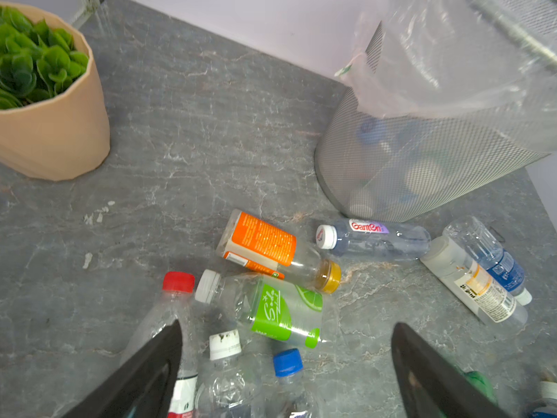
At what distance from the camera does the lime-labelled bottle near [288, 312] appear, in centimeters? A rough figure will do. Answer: 25
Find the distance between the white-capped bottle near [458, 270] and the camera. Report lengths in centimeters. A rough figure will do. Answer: 36
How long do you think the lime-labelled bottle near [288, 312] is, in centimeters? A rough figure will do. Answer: 17
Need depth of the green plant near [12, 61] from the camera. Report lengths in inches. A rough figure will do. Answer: 8
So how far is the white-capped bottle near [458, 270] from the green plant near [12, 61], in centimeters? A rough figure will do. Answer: 58
